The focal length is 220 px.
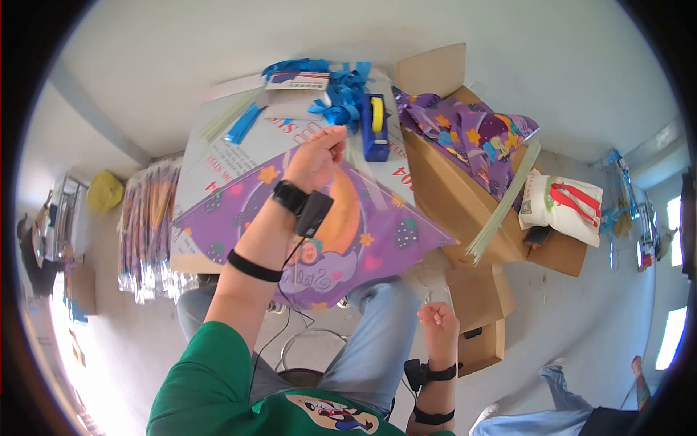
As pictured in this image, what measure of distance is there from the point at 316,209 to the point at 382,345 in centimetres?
35.2

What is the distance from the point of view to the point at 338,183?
2.016ft

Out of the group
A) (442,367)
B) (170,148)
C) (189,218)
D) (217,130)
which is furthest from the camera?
(170,148)

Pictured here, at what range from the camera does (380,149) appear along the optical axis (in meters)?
0.59

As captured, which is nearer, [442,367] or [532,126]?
[442,367]

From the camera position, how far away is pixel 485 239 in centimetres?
55.4

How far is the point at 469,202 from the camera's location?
25.46 inches

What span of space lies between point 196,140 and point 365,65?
2.338ft

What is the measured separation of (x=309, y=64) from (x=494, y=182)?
31.27 inches

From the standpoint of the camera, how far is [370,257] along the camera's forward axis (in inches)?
23.22

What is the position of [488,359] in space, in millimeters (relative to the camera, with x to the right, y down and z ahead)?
(735, 755, 906)

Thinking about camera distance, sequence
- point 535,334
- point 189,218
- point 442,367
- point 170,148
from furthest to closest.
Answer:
point 535,334 > point 170,148 > point 189,218 > point 442,367

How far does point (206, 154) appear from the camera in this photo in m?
0.61

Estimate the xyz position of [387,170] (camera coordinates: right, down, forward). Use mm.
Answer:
(92, -157, 648)

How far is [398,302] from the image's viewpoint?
1.661 feet

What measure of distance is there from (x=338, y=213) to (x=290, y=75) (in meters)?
0.51

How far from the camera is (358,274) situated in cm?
57.8

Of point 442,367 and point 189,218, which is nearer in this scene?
point 442,367

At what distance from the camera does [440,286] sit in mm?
1007

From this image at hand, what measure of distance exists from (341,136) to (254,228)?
7.95 inches

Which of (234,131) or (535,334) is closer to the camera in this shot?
(234,131)

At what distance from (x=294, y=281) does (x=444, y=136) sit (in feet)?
2.05

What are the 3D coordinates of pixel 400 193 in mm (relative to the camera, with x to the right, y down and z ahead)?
(126, -87, 631)
